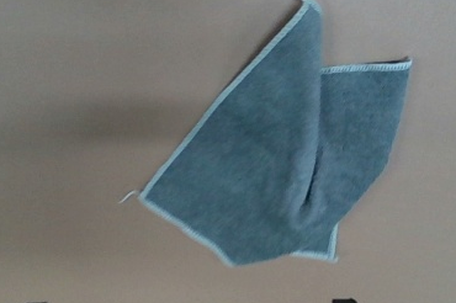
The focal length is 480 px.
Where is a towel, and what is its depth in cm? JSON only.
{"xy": [291, 144], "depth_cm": 41.5}
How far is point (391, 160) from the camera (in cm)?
42.9
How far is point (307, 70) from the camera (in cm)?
38.7
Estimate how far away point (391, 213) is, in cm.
45.1
